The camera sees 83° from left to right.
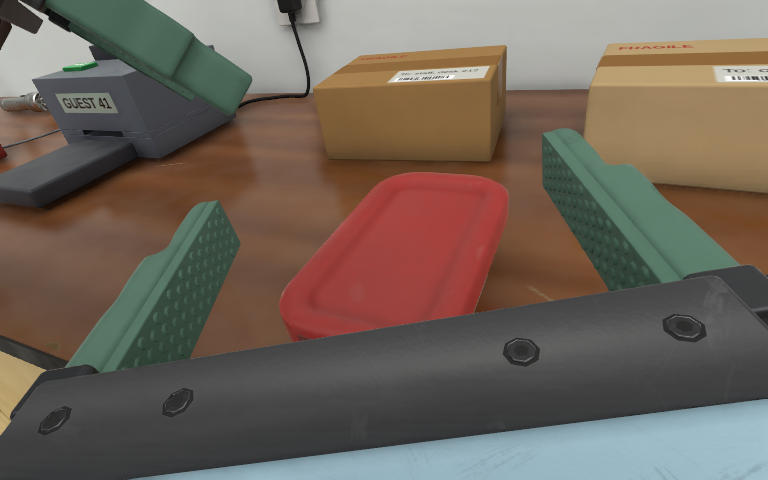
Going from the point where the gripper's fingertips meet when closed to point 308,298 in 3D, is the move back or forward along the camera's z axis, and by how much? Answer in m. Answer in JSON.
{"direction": "forward", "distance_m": 0.076}

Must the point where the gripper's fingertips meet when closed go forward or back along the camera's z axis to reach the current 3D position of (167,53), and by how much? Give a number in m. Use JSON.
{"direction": "forward", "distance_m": 0.022}

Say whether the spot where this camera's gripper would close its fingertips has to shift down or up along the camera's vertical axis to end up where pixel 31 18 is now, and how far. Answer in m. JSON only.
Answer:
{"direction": "up", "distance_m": 0.092}

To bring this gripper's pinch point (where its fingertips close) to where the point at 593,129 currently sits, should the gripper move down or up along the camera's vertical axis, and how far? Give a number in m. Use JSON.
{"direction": "up", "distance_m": 0.083}

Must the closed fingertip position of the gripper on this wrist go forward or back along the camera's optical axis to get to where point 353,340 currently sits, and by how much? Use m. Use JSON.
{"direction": "back", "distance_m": 0.085}

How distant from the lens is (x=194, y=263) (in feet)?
0.428

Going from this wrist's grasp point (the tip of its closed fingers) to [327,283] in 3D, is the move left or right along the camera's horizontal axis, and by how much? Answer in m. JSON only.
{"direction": "left", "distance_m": 0.029}

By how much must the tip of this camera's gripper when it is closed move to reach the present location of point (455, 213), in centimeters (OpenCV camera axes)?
(4.8, 0.0, 12.8)

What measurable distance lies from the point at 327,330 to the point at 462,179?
0.158m

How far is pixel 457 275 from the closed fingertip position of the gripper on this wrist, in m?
0.088

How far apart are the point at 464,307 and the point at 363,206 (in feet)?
0.386

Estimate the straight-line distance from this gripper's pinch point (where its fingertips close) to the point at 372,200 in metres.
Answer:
0.149

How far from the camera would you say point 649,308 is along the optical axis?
0.196 feet

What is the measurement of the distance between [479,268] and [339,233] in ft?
0.300

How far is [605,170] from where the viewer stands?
4.40 inches

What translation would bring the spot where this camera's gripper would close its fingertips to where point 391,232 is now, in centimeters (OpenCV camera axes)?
(0.6, 1.2, 11.9)

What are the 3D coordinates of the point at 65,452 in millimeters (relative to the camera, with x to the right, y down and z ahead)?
(-45, 30, 62)

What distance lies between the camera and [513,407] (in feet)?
0.172

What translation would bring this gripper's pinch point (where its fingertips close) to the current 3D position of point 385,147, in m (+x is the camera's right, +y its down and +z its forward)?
(0.003, -0.091, 0.354)

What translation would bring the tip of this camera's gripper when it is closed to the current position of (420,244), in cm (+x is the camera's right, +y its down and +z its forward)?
(2.3, 1.9, 10.4)
